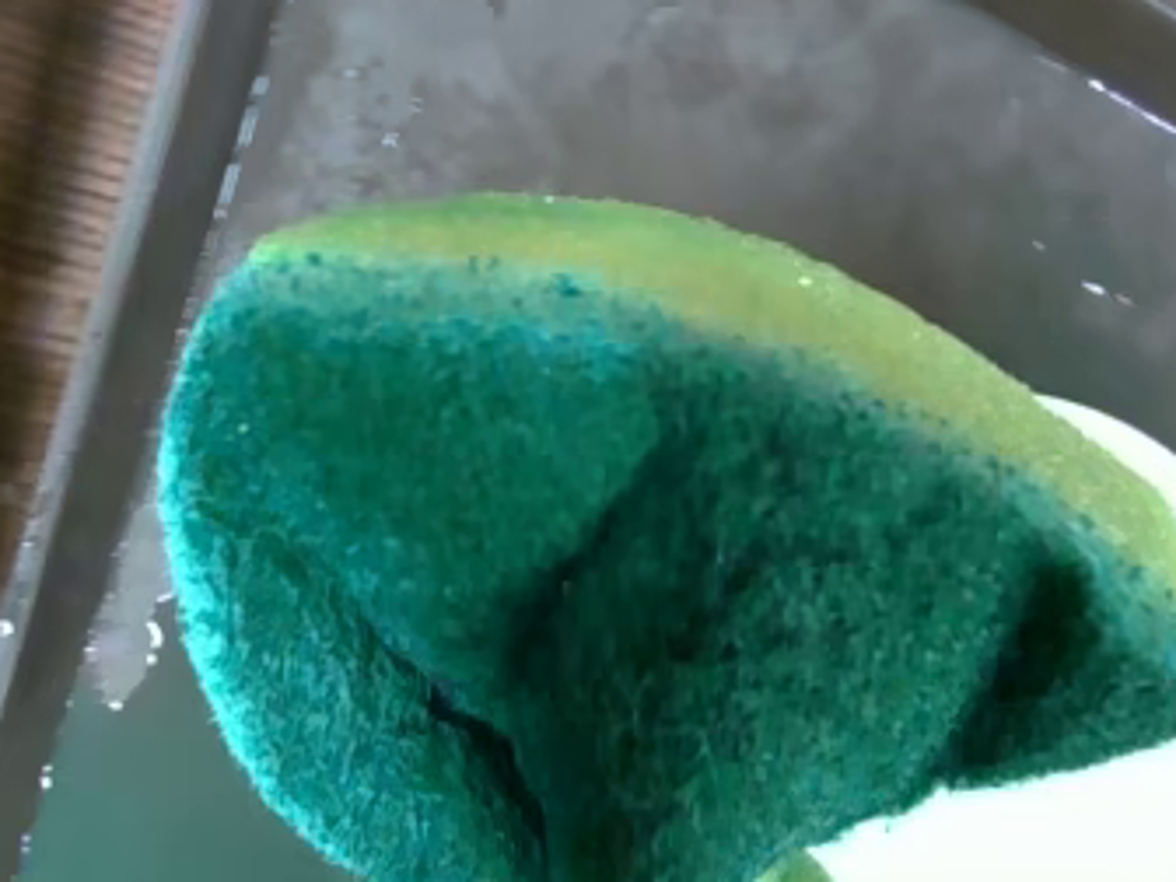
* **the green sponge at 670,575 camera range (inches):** 2.8
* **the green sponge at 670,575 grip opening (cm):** 5.7
